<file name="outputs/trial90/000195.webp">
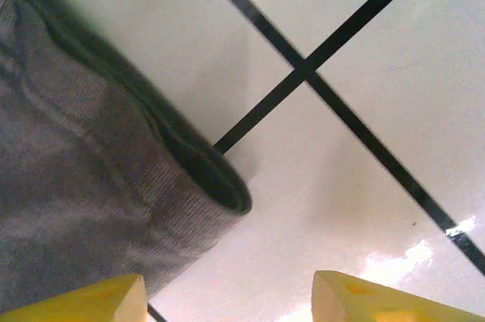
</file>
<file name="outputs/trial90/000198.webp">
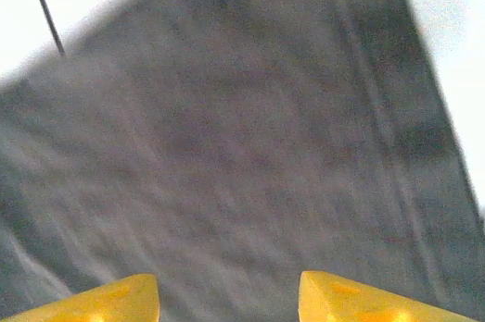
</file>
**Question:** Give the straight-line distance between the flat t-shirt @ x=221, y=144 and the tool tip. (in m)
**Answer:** 0.099

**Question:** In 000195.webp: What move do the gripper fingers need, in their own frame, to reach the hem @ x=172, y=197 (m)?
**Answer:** 0.017 to the left, 0.011 up, 0.028 forward

